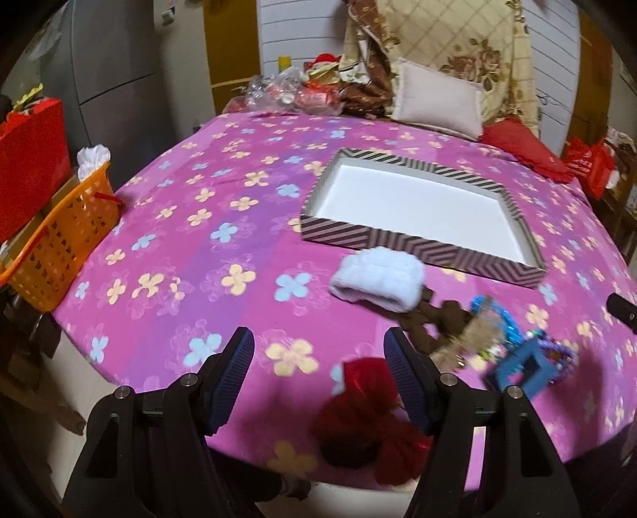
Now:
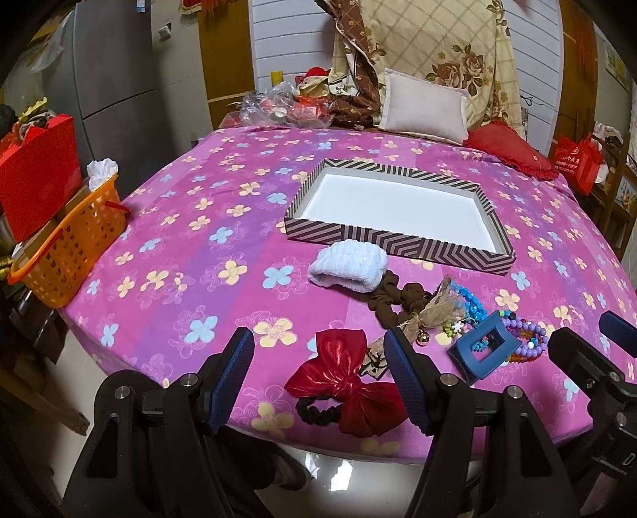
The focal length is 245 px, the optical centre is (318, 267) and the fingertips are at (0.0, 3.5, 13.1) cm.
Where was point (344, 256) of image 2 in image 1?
[377, 269]
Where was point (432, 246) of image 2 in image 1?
[467, 256]
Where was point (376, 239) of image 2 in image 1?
[407, 245]
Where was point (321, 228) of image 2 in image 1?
[344, 230]
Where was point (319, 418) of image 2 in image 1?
[345, 458]
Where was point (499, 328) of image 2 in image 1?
[535, 352]
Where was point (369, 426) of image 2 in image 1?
[405, 472]
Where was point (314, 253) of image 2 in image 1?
[335, 259]
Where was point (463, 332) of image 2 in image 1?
[499, 356]
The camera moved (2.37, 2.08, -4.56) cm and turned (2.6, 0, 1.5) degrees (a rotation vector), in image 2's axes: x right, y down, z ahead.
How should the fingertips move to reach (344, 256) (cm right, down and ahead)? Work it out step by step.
Same point in image 1: (377, 269)
Lens distortion: small
Without the rotation = (377, 269) rotated by (-2.6, 0, -1.5) degrees = (377, 279)
Shift in x = 377 - 344 = 33 px
Pixels from centre = 377 - 318 = 59 px
Depth = (focal length × move right - pixels from centre × move ahead) / shift = (245 × 2.37 - 59 × (-4.56)) / 33 = (580.65 - (-269.04)) / 33 = 849.69 / 33 = 25.7 cm
Right of the camera = (x - centre x) × depth / focal length = (344 - 318) × 25.7 / 245 = 2.7 cm
Down from the camera = (y - centre y) × depth / focal length = (256 - 267) × 25.7 / 245 = -1.2 cm
Offset = (right, down, depth) - fingertips = (2.7, -1.2, 25.7) - (0.0, 3.5, 13.1) = (2.7, -4.7, 12.6) cm
Between the fingers? no
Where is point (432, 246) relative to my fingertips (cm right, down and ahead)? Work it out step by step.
Same point in image 1: (467, 256)
Lens distortion: too large to triangulate
Depth by eye ≈ 28.5 cm
Right of the camera ≈ 14.3 cm
Down from the camera ≈ -2.6 cm
Offset = (right, down, depth) - fingertips = (14.3, -2.6, 28.5) - (0.0, 3.5, 13.1) = (14.3, -6.1, 15.4) cm
Between the fingers? no
